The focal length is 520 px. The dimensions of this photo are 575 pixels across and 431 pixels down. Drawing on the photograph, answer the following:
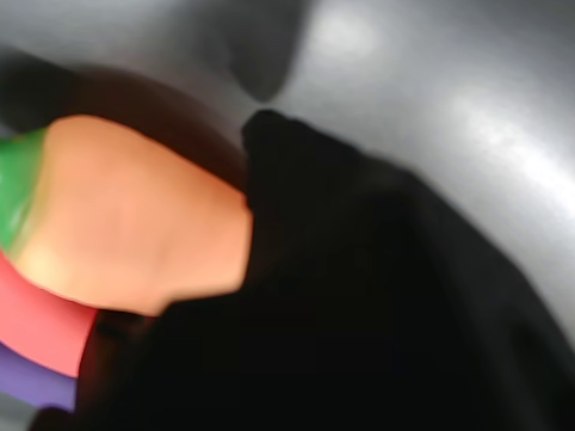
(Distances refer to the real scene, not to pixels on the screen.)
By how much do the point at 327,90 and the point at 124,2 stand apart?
0.185 ft

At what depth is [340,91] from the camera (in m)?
0.130

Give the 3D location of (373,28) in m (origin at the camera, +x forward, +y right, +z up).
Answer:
(0.118, 0.021, 0.046)

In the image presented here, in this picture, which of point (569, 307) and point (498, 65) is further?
point (569, 307)

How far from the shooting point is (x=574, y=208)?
6.48 inches

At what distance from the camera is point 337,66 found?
0.125 metres

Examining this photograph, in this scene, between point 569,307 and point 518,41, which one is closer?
point 518,41

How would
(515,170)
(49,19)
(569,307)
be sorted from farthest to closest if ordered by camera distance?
(569,307)
(515,170)
(49,19)

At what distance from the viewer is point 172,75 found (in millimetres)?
124

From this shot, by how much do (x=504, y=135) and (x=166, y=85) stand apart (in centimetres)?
9.7

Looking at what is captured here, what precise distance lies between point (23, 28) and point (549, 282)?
0.212 m

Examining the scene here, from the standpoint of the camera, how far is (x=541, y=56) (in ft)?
0.406

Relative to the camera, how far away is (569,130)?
14.1cm

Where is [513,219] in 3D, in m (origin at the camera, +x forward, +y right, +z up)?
(0.166, 0.078, -0.002)

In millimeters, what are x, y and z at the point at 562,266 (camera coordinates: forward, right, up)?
(188, 113, -22)

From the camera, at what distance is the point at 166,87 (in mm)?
126

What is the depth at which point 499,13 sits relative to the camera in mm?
115

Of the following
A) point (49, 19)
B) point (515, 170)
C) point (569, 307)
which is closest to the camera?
point (49, 19)

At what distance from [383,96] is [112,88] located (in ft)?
0.233

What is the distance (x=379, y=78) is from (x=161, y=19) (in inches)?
2.25

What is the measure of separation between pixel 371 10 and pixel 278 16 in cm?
2.2

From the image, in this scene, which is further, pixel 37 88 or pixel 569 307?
pixel 569 307

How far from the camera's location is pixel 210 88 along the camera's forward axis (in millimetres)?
127
